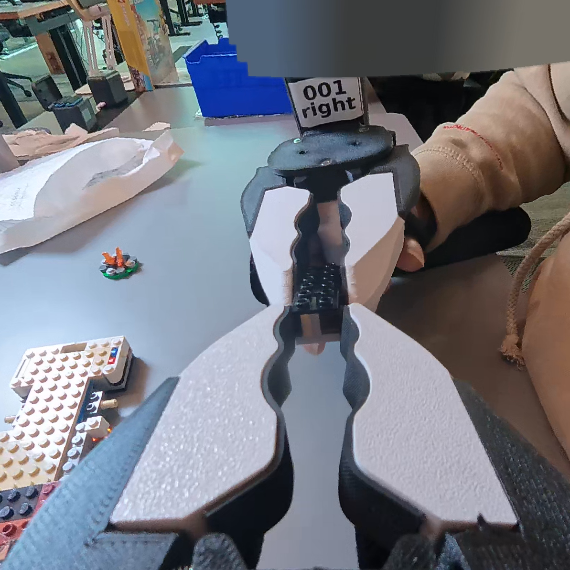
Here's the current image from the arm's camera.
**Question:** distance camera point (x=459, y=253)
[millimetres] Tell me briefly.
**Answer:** It's about 334 mm away.

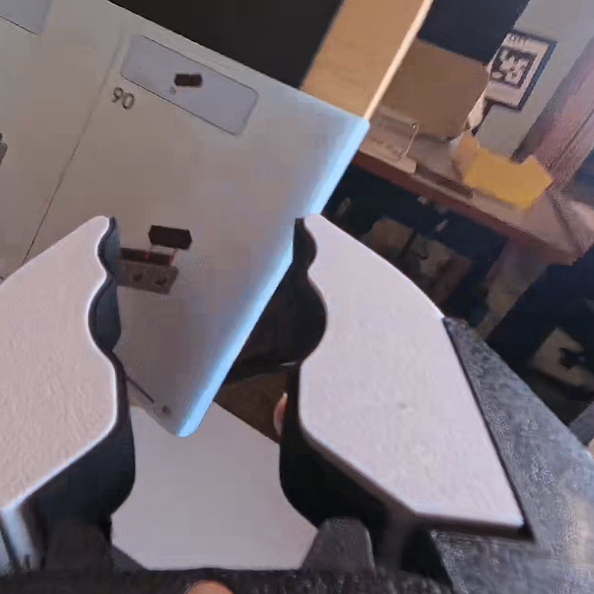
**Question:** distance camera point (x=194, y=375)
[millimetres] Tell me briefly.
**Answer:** It's about 185 mm away.

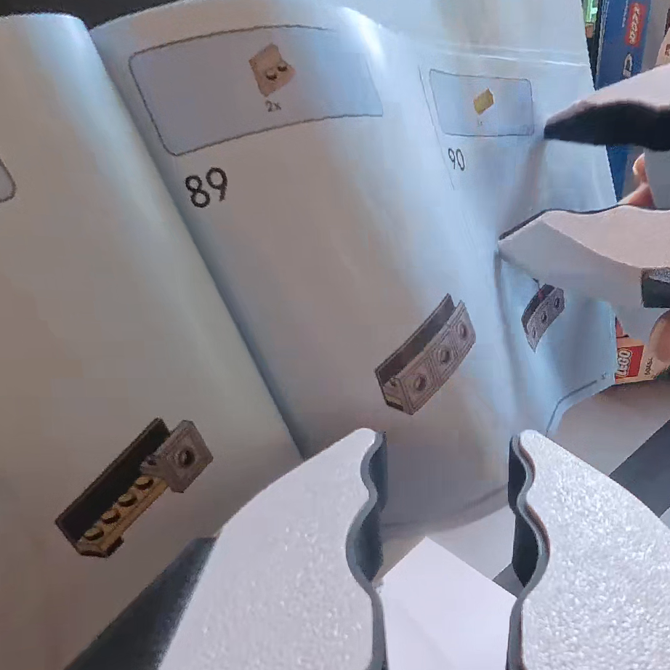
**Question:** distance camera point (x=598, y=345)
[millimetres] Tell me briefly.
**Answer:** It's about 233 mm away.

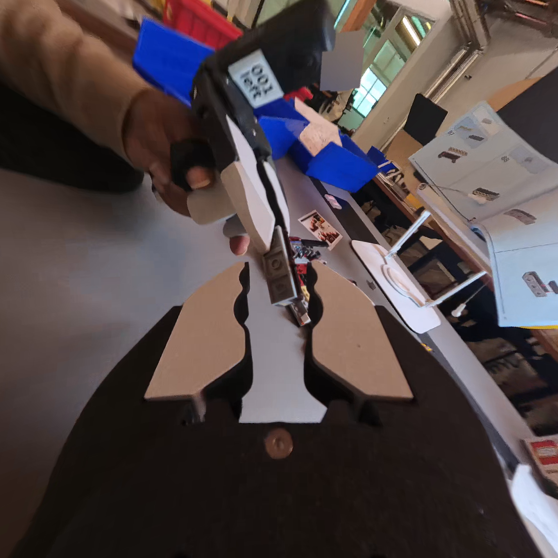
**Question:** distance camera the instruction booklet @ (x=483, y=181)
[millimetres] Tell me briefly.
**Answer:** It's about 369 mm away.

